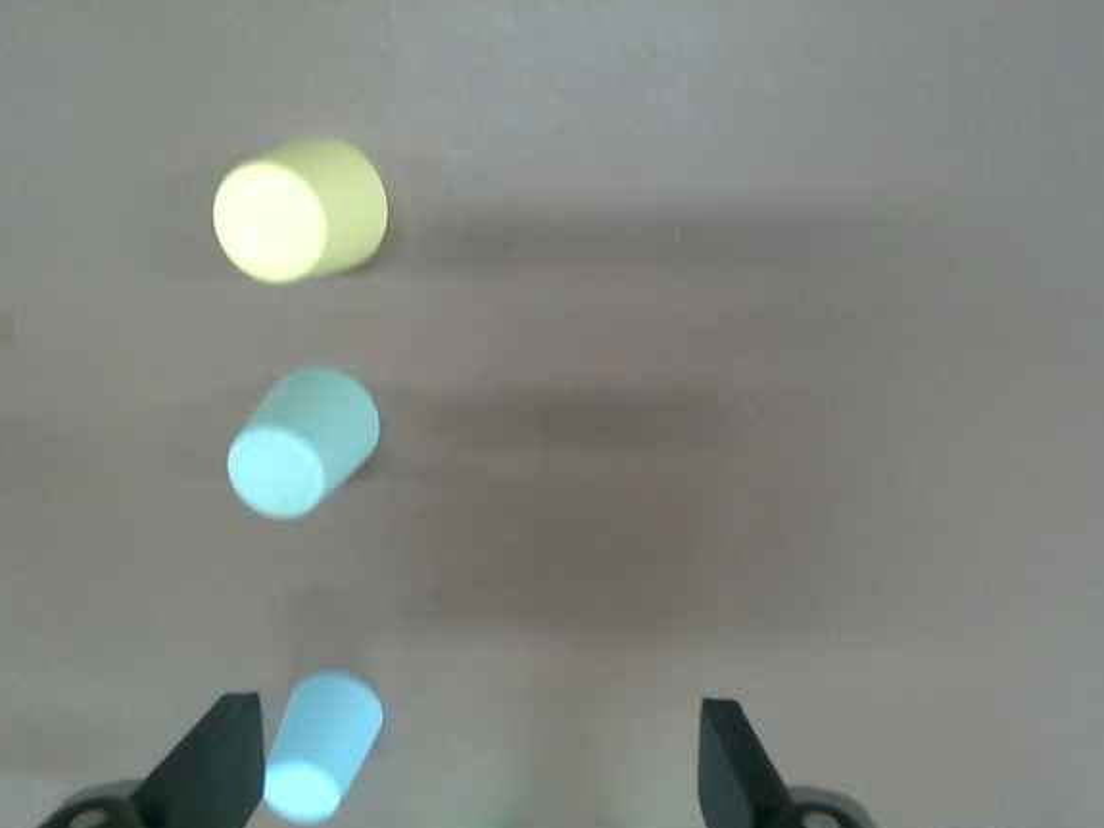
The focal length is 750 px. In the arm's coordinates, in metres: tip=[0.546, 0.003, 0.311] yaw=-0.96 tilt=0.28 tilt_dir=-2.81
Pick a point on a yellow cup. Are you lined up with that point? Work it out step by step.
Yellow cup: at (298, 212)
Where the gripper would land: (555, 349)
Gap right in the image ≈ -0.120 m
Gap up in the image ≈ 0.089 m
Image right, in the arm's axes = (cos(yaw), sin(yaw)) = (cos(-0.96), sin(-0.96)) = (0.574, -0.819)
Image up, in the arm's axes = (-sin(yaw), cos(yaw)) = (0.819, 0.574)
Move = gap right * image right + gap up * image up = -0.120 * (0.574, -0.819) + 0.089 * (0.819, 0.574) = (0.004, 0.149) m
Target = tip + move = (0.546, 0.003) + (0.004, 0.149) = (0.550, 0.152) m
Distance to move = sqrt(0.004^2 + 0.149^2) = 0.149 m
Lined up (within 0.02 m)? 0.149 >= 0.02, so no
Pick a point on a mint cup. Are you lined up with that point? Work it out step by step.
Mint cup: at (302, 442)
Where the gripper would land: (555, 349)
Gap right in the image ≈ -0.136 m
Gap up in the image ≈ -0.033 m
Image right, in the arm's axes = (cos(yaw), sin(yaw)) = (cos(-0.96), sin(-0.96)) = (0.574, -0.819)
Image up, in the arm's axes = (-sin(yaw), cos(yaw)) = (0.819, 0.574)
Move = gap right * image right + gap up * image up = -0.136 * (0.574, -0.819) + (-0.033) * (0.819, 0.574) = (-0.105, 0.092) m
Target = tip + move = (0.546, 0.003) + (-0.105, 0.092) = (0.441, 0.095) m
Distance to move = sqrt((-0.105)^2 + 0.092^2) = 0.140 m
Lined up (within 0.02 m)? 0.140 >= 0.02, so no
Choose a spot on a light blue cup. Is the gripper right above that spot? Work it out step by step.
Light blue cup: at (323, 746)
Where the gripper would land: (555, 349)
Gap right in the image ≈ -0.160 m
Gap up in the image ≈ -0.271 m
Image right, in the arm's axes = (cos(yaw), sin(yaw)) = (cos(-0.96), sin(-0.96)) = (0.574, -0.819)
Image up, in the arm's axes = (-sin(yaw), cos(yaw)) = (0.819, 0.574)
Move = gap right * image right + gap up * image up = -0.160 * (0.574, -0.819) + (-0.271) * (0.819, 0.574) = (-0.314, -0.025) m
Target = tip + move = (0.546, 0.003) + (-0.314, -0.025) = (0.232, -0.022) m
Distance to move = sqrt((-0.314)^2 + (-0.025)^2) = 0.315 m
Lined up (within 0.02 m)? 0.315 >= 0.02, so no
